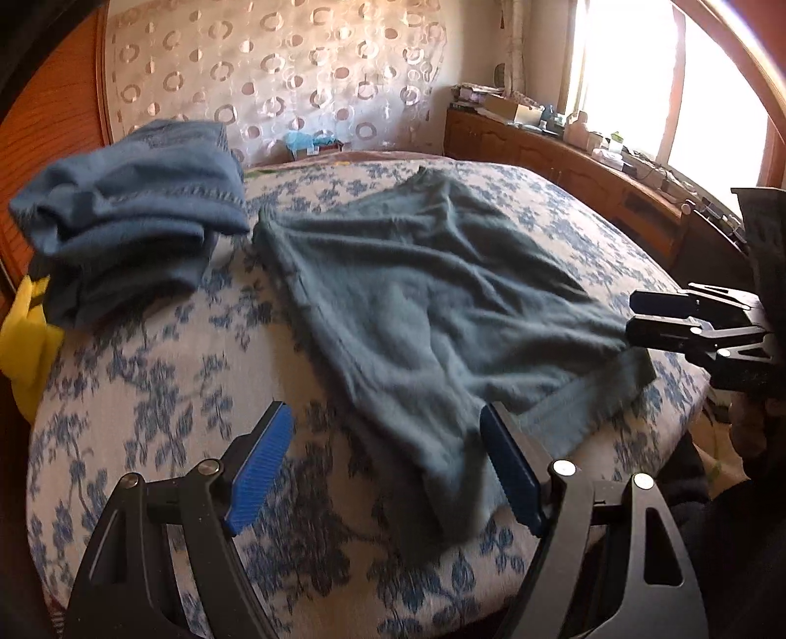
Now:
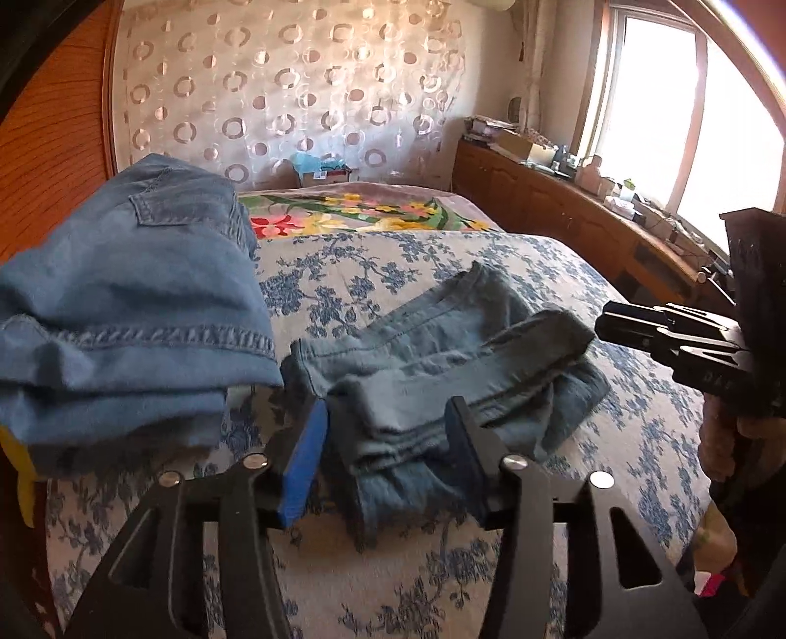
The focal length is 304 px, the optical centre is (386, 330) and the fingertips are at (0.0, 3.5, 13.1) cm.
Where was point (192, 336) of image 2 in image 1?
[186, 191]
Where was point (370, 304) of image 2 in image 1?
[334, 202]
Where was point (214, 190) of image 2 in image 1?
[207, 127]
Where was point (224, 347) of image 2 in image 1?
[207, 197]
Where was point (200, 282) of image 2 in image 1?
[195, 162]
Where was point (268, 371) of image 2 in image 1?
[239, 217]
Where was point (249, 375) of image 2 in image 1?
[224, 219]
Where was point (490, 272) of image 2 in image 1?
[434, 172]
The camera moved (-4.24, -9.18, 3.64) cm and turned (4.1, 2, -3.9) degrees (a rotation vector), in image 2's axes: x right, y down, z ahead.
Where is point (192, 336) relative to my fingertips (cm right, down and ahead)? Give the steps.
In image 1: (186, 191)
Lens distortion: too large to triangulate
Estimated depth ≈ 11.7 cm
Right of the camera ≈ -8.8 cm
Down from the camera ≈ 0.3 cm
From the fingertips = (right, down, depth) - fingertips = (-8.8, 0.3, 11.7) - (0.0, 3.5, 13.1) = (-8.8, -3.2, -1.4) cm
Between the fingers? no
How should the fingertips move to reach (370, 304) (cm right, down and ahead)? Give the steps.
In image 1: (334, 202)
Lens distortion: too large to triangulate
Estimated depth ≈ 25.7 cm
Right of the camera = (x - centre x) × depth / focal length = (370 - 386) × 25.7 / 304 = -1.4 cm
Down from the camera = (y - centre y) × depth / focal length = (304 - 330) × 25.7 / 304 = -2.2 cm
From the fingertips = (right, down, depth) - fingertips = (-1.4, -2.2, 25.7) - (0.0, 3.5, 13.1) = (-1.4, -5.7, 12.6) cm
Between the fingers? no
